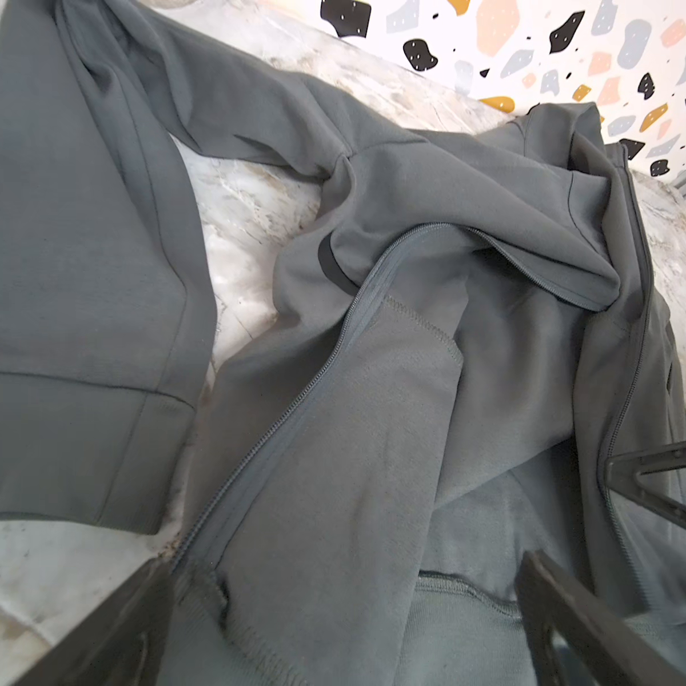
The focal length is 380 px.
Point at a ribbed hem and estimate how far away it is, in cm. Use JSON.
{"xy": [32, 446], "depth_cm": 15.5}
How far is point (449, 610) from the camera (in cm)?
20.6
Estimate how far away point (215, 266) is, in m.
0.238
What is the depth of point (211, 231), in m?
0.246
